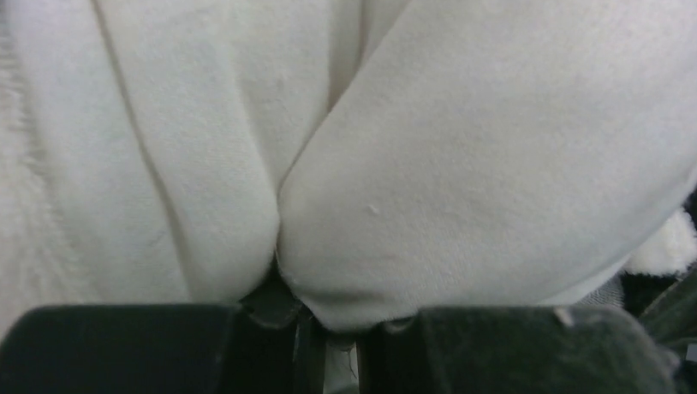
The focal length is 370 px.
Q: Work out how far the spot at pixel column 269, row 174 is from the camera's viewpoint. Round it.
A: roughly 8 centimetres
Q: Estimate depth: the spot at pixel column 253, row 182. Round it.
A: roughly 8 centimetres
Q: Please report the distance between the lens and the spot at pixel column 182, row 188. Round it.
A: roughly 7 centimetres
Q: Depth reading at the spot at pixel column 234, row 64? Round it.
A: roughly 7 centimetres
Q: how far away is the spot at pixel column 62, row 165 from the camera in this shot
Round it.
A: roughly 7 centimetres
